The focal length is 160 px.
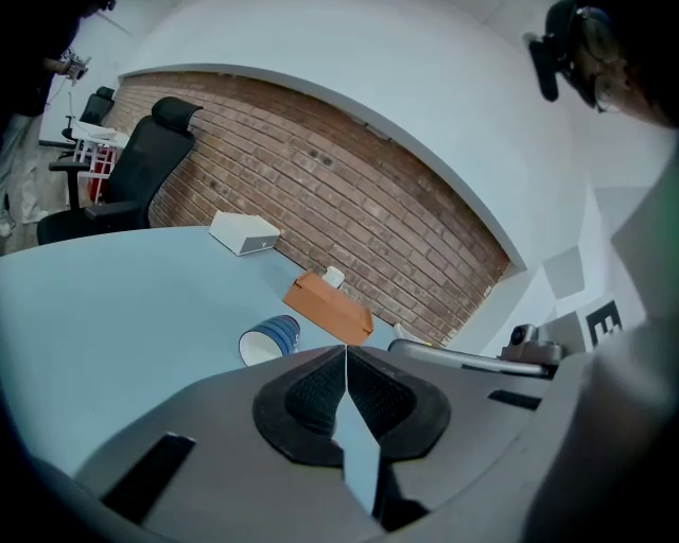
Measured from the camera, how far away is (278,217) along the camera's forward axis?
2.075ft

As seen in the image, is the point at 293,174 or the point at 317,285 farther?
the point at 293,174

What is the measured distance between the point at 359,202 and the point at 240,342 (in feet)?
1.976

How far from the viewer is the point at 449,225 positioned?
2.038 feet

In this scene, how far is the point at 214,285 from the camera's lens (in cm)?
28.5

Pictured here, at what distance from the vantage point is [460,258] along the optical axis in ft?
2.140

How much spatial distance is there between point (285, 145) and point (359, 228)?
1.576 feet

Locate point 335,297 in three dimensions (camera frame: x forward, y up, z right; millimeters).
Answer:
(447, -79, -18)

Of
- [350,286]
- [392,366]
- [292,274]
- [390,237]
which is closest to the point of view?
[392,366]

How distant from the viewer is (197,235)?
368 millimetres

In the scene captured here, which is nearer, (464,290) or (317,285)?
(317,285)

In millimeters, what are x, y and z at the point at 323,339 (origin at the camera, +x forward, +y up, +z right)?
(363, -169, -45)

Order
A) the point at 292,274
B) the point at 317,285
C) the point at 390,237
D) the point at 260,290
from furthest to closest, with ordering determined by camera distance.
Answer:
the point at 390,237 → the point at 292,274 → the point at 317,285 → the point at 260,290

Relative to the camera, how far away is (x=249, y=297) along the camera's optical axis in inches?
12.98

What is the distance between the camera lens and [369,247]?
25.75 inches

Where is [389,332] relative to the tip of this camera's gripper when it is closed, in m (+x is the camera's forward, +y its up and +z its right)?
(0.539, -0.219, 0.198)

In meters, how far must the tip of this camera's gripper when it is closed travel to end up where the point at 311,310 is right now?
0.300

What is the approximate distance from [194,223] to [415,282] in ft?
3.702

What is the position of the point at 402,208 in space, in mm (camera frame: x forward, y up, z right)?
(615, 252, 249)

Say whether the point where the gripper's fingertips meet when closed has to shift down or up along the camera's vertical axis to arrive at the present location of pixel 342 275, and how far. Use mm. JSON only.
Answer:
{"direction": "up", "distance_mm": 31}

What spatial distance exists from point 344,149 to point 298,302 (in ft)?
2.016

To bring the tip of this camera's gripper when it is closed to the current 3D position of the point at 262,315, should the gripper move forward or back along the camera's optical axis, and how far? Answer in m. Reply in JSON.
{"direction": "forward", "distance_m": 0.202}

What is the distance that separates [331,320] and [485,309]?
827mm

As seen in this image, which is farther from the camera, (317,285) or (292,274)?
(292,274)

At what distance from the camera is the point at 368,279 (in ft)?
2.243

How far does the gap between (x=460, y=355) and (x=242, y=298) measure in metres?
0.372

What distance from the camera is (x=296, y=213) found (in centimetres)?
62.8
